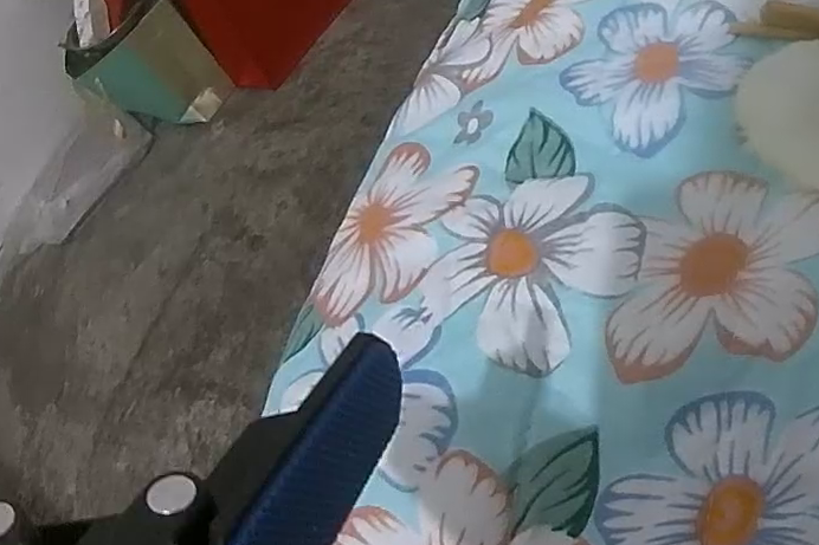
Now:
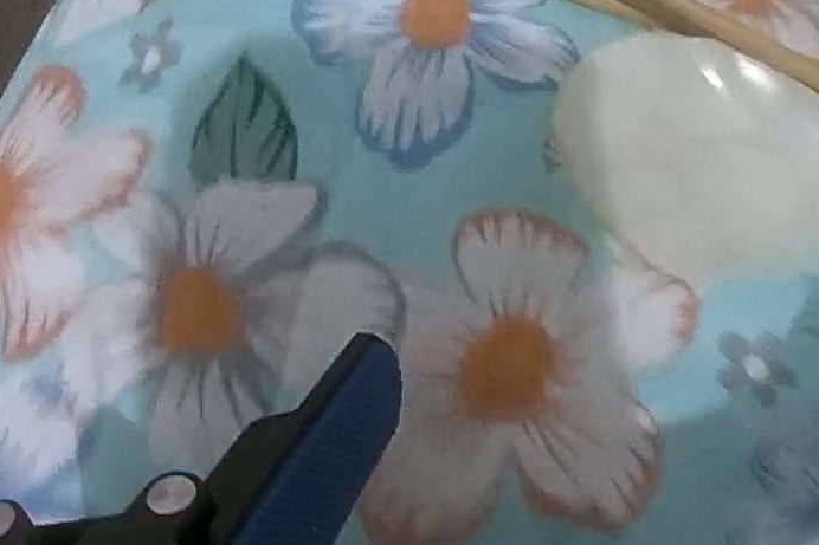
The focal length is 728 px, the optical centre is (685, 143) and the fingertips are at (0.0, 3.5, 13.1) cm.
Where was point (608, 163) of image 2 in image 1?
[781, 132]
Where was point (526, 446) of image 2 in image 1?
[723, 308]
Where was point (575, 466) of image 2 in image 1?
[757, 319]
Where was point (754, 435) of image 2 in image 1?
out of view
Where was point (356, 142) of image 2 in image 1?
[612, 147]
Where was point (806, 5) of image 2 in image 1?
out of view
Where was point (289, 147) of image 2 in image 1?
[569, 156]
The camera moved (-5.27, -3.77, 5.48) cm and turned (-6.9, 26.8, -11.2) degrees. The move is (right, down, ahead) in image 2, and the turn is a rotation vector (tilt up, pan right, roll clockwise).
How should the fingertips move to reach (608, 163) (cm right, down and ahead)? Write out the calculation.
Same point in image 1: (781, 132)
Lens distortion: small
With the camera's turn undone = (781, 132) rotated by (6.9, -26.8, 11.2) degrees = (441, 25)
Shift in x = 441 - 608 = -167 px
Pixels from centre = 441 - 685 = -244 px
Depth = (focal length · move right - pixels from centre · move ahead) / shift = (728 · (-5.27) - (-244) · 5.48) / (-167) = (-3836.56 - (-1337.12)) / (-167) = -2499.44 / (-167) = 15.0 cm
Right of the camera = (x - centre x) · depth / focal length = (608 - 685) · 15.0 / 728 = -1.6 cm
Down from the camera = (y - centre y) · depth / focal length = (163 - 143) · 15.0 / 728 = 0.4 cm
Offset = (right, down, depth) - fingertips = (-1.6, 0.4, 15.0) - (0.0, 3.5, 13.1) = (-1.6, -3.1, 1.9) cm
Between the fingers? no
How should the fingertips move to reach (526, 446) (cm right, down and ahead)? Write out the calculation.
Same point in image 1: (723, 308)
Lens distortion: too large to triangulate
Estimated depth ≈ 11.4 cm
Right of the camera ≈ -2.7 cm
Down from the camera ≈ 5.1 cm
Offset = (right, down, depth) - fingertips = (-2.7, 5.1, 11.4) - (0.0, 3.5, 13.1) = (-2.7, 1.6, -1.7) cm
Between the fingers? maybe
